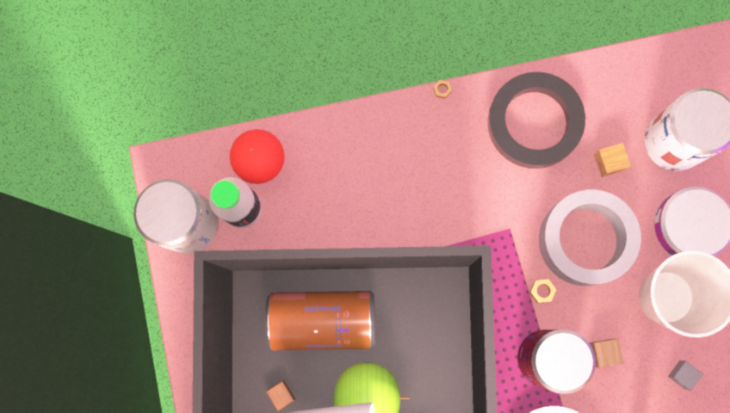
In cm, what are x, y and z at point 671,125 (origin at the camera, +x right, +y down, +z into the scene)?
(33.3, -8.8, 98.1)

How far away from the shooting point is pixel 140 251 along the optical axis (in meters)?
1.860

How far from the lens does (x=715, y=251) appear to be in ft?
3.386

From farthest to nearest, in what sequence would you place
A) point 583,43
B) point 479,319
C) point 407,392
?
point 583,43 → point 407,392 → point 479,319

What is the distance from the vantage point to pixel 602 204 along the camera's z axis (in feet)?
3.382

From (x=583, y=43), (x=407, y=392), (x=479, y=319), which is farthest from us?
(x=583, y=43)

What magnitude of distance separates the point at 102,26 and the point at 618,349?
1.355 meters

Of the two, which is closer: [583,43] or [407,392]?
[407,392]

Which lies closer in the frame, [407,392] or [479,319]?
[479,319]

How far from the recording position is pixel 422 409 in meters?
1.049

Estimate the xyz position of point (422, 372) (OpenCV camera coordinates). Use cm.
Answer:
(6.7, 19.5, 105.5)

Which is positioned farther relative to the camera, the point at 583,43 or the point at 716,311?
the point at 583,43

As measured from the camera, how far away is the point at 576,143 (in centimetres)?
106.6

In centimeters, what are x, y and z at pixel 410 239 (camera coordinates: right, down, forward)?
(5.4, 4.0, 108.1)

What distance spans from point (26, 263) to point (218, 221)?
1.205 feet

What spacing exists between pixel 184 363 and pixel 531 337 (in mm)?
407

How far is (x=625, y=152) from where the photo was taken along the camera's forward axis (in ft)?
3.468

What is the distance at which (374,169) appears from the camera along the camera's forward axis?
1.094 m

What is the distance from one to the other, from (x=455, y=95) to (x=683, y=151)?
0.274 metres

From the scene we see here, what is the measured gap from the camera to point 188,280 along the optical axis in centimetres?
108.3

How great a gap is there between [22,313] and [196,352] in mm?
446

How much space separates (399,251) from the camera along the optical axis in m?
0.908

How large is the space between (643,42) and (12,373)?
898 mm
